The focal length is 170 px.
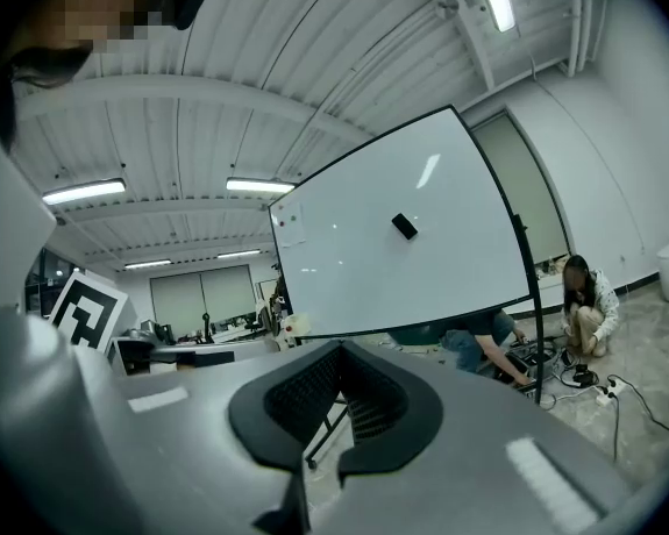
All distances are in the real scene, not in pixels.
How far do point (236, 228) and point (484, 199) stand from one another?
14.520 ft

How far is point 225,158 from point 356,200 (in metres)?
2.11

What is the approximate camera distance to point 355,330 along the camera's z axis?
0.80 metres

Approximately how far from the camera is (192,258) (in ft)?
13.00

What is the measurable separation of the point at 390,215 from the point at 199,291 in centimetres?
515.6

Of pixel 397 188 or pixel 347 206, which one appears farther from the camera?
pixel 347 206

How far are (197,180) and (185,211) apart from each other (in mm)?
617

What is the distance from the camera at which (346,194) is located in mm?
785

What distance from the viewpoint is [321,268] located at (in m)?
0.88

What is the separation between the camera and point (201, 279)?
401.8 centimetres

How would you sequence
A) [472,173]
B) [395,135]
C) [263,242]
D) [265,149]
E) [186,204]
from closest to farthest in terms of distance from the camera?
[472,173] → [395,135] → [265,149] → [186,204] → [263,242]

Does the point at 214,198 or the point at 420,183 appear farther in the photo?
the point at 214,198

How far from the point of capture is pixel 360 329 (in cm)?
78.4

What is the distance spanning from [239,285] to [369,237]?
4742mm

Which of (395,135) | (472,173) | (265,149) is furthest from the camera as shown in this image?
(265,149)

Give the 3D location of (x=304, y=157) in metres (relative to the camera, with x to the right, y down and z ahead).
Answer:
(-0.445, -1.548, 2.225)

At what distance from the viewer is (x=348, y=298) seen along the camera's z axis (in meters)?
0.81

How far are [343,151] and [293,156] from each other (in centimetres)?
72.1

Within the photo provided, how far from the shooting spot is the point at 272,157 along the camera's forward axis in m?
2.07

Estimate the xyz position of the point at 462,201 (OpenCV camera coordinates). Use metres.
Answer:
(0.472, -0.243, 0.532)

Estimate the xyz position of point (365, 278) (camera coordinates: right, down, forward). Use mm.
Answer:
(136, 49, 755)

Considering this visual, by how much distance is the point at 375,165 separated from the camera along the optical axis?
2.300ft
